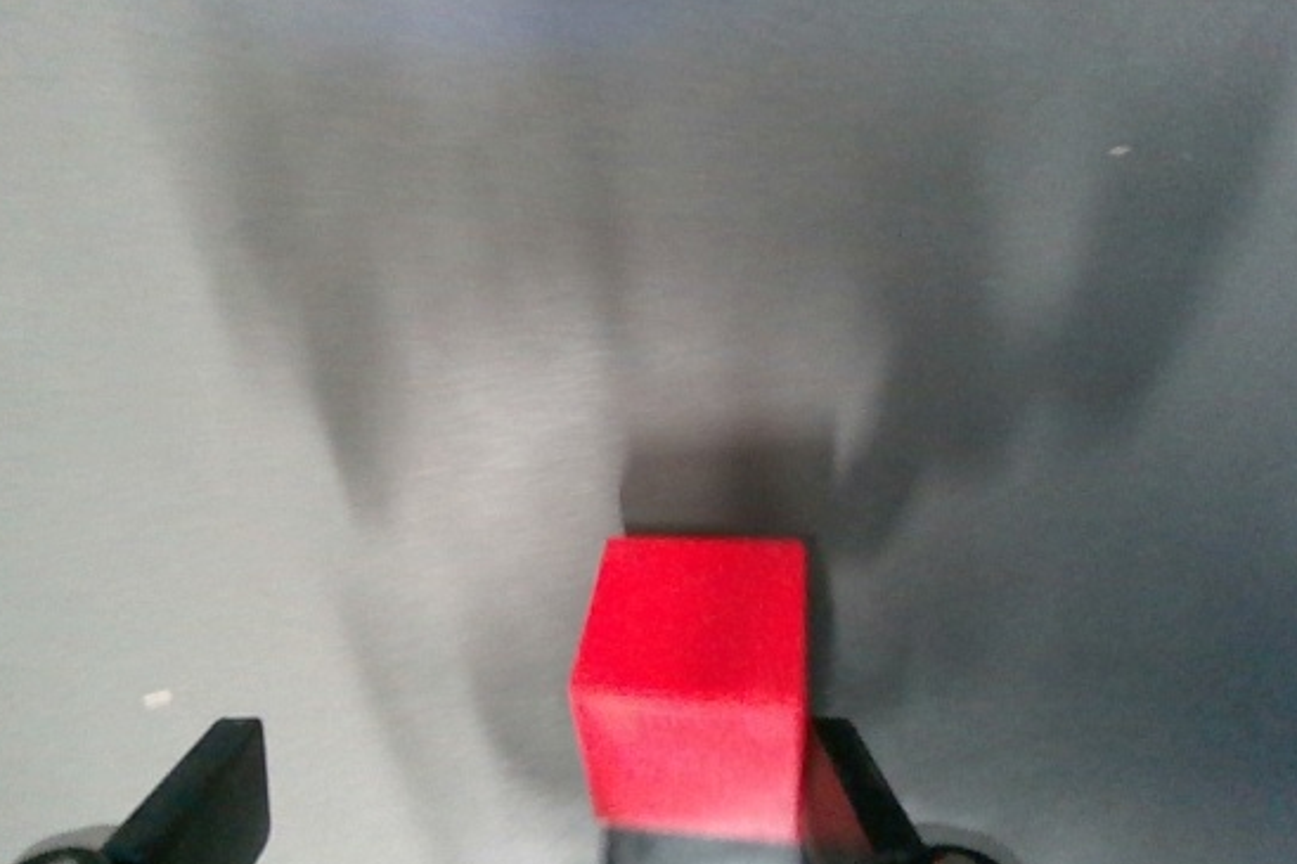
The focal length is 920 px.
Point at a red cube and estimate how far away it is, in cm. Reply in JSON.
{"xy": [689, 680], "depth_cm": 13.3}
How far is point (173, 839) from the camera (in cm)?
12.0
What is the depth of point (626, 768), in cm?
14.2
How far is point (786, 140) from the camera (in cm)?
13.0
